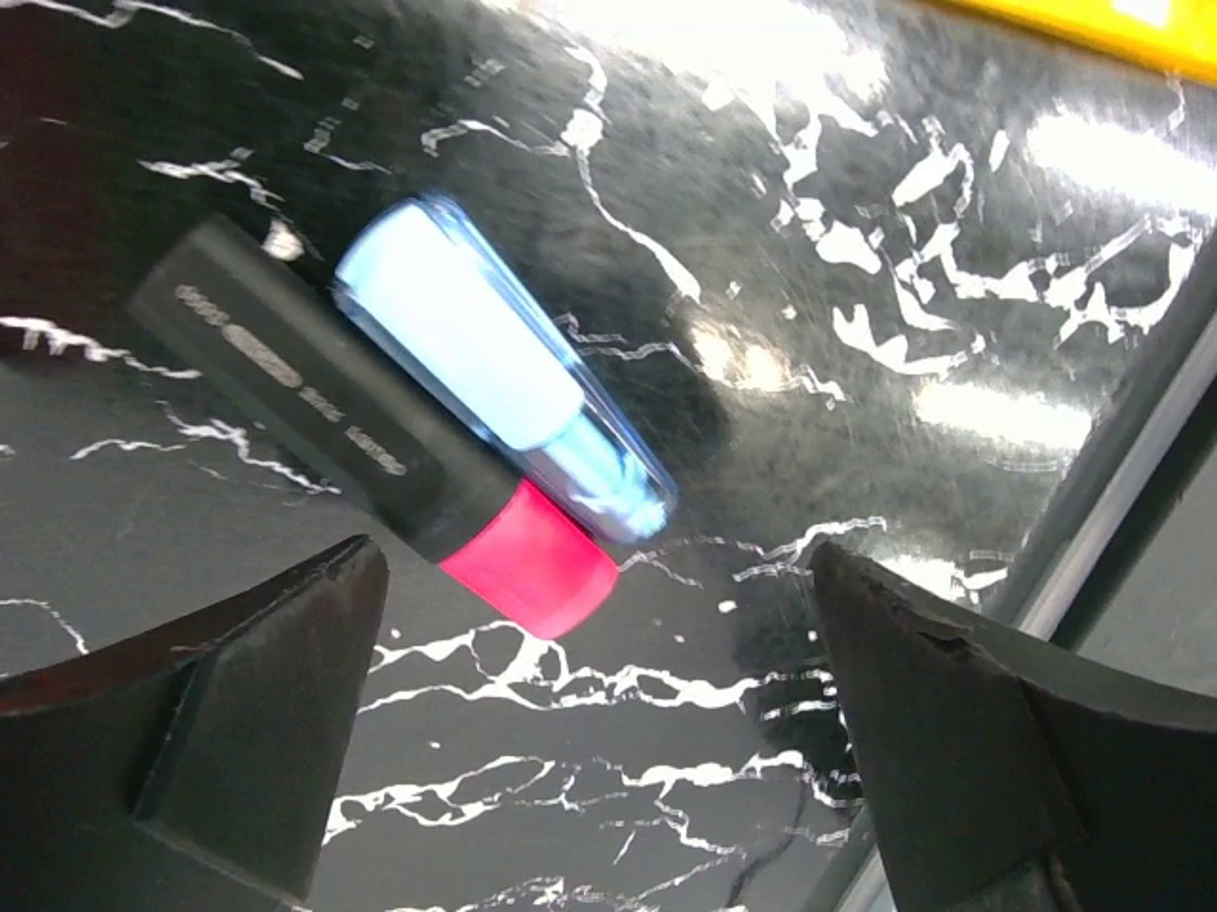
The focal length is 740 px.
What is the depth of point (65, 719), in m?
0.062
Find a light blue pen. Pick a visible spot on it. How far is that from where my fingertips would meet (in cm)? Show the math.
Where the fingertips would meet: at (601, 559), depth ≈ 14.9 cm
Light blue pen: at (424, 285), depth ≈ 12.6 cm
Ahead = object depth - fingertip depth = 12.6 - 14.9 = -2.3 cm
Right of the fingertips ≈ -3.0 cm
Down from the fingertips ≈ -4.9 cm
Distance = sqrt(ahead^2 + right^2 + down^2) = sqrt((-2.3)^2 + (-3.0)^2 + (-4.9)^2) = 6.2 cm
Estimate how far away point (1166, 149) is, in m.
0.159
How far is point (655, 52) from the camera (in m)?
0.130
